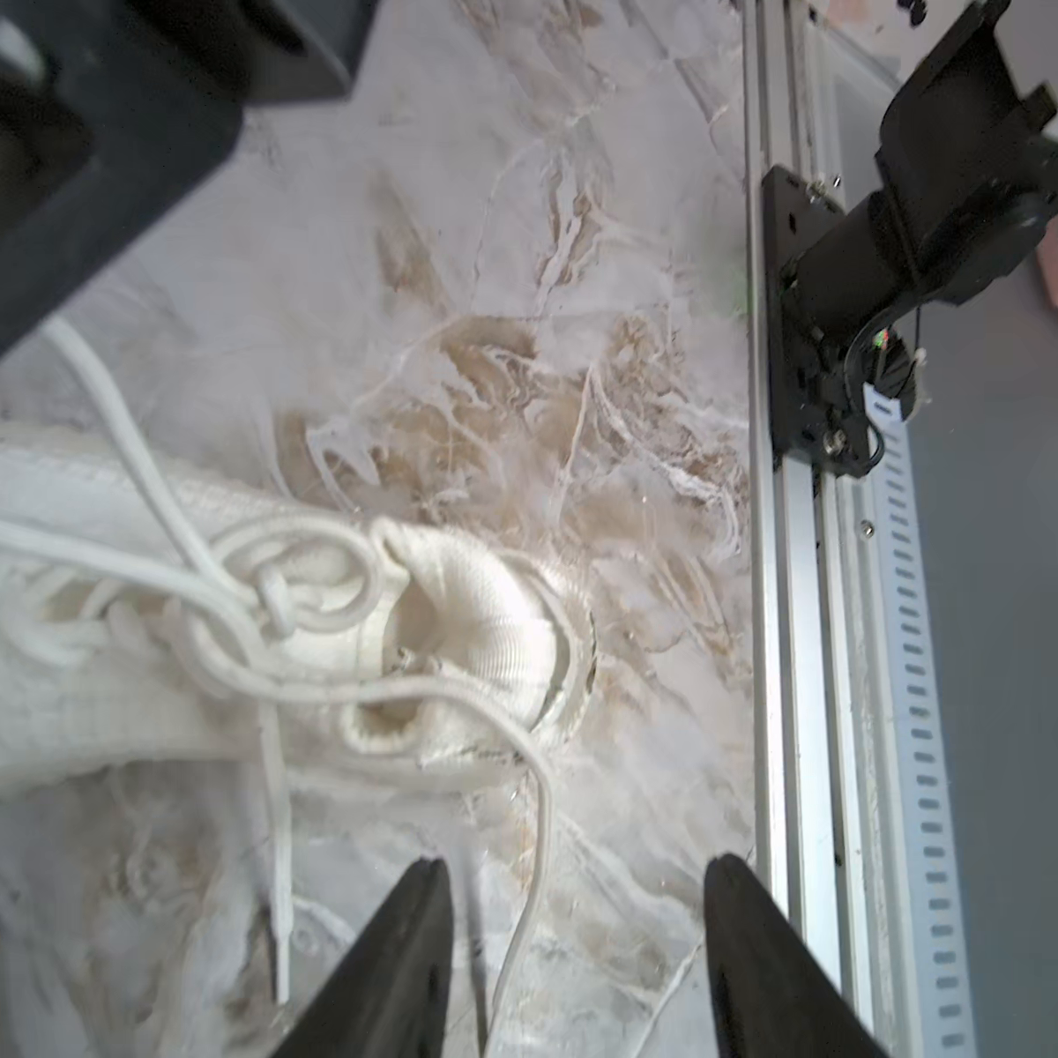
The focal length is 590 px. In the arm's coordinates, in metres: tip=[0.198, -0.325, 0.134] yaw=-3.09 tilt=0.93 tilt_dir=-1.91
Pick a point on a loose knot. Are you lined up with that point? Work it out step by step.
Loose knot: pixel (279, 596)
Spot straight below the gripper: (415, 839)
Offset right in the image ~ -0.050 m
Offset up in the image ~ 0.051 m
Image right, in the arm's axes = (cos(yaw), sin(yaw)) = (cos(-3.09), sin(-3.09)) = (-0.999, -0.052)
Image up, in the arm's axes = (-sin(yaw), cos(yaw)) = (0.052, -0.999)
Move = offset right * image right + offset up * image up = -0.050 * (-0.999, -0.052) + 0.051 * (0.052, -0.999) = (0.053, -0.048) m
New position = tip + move = (0.198, -0.325) + (0.053, -0.048) = (0.251, -0.373) m
Length of the move = sqrt(0.053**2 + (-0.048)**2) = 0.072 m
Lined up (within 0.02 m)? 0.072 >= 0.02, so no
